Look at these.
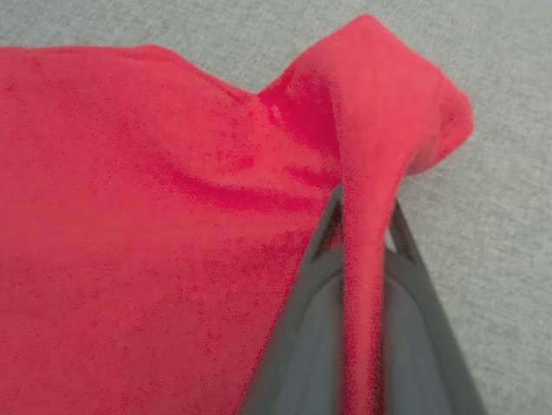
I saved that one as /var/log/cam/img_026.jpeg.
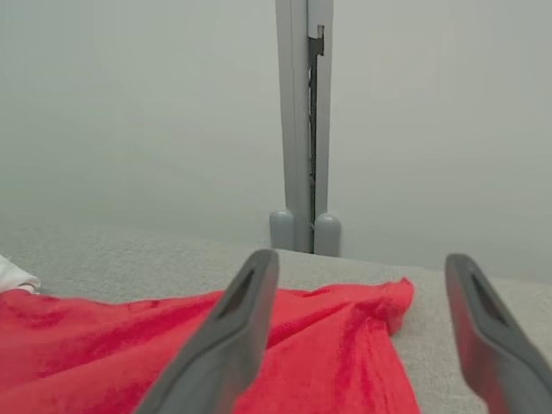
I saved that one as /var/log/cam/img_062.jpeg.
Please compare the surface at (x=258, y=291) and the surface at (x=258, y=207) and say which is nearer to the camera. surface at (x=258, y=291)
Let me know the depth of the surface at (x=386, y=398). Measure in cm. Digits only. 20.9
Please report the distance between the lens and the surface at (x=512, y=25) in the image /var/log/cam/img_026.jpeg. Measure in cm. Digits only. 17.7
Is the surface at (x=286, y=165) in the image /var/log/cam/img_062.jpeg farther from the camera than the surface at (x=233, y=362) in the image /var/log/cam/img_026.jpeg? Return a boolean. true
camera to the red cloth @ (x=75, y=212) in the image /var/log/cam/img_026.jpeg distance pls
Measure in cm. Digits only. 13.2
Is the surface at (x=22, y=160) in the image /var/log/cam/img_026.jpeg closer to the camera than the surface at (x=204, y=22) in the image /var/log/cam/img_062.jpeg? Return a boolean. true
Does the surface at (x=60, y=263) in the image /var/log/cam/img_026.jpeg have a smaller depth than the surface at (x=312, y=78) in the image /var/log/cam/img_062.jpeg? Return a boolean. true
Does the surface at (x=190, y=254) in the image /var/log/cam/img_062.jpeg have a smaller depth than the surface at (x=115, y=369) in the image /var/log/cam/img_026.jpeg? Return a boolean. false
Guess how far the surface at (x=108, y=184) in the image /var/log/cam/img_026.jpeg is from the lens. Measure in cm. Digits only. 13.5
